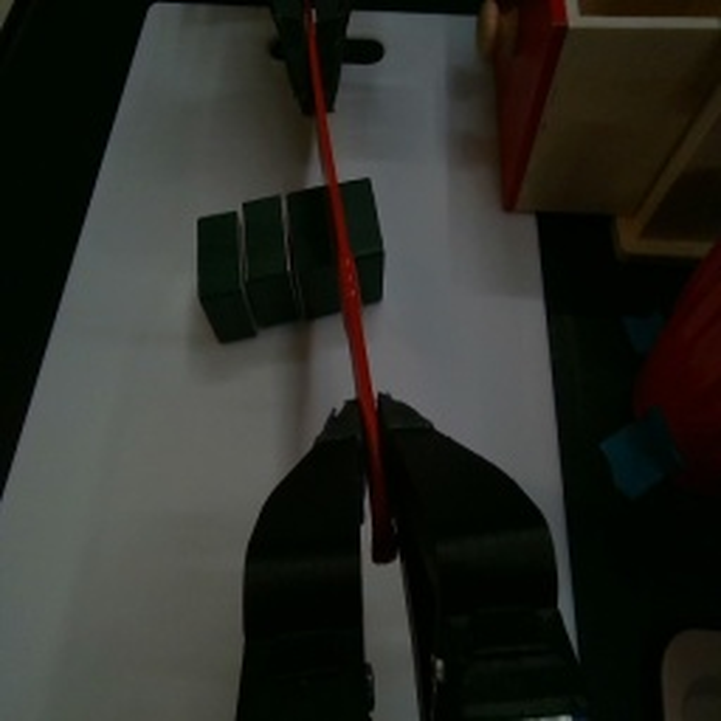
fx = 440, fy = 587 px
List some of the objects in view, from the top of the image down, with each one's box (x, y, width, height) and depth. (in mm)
red object: [493, 0, 73, 211], 232 mm
wooden box with red front: [493, 0, 228, 217], 211 mm
dark green block: [287, 180, 99, 138], 225 mm
dark green block: [242, 197, 57, 130], 216 mm
dark green block: [197, 211, 59, 133], 213 mm
red object: [634, 242, 87, 251], 191 mm
blue tape piece: [622, 313, 43, 42], 246 mm
blue tape piece: [600, 408, 82, 91], 222 mm

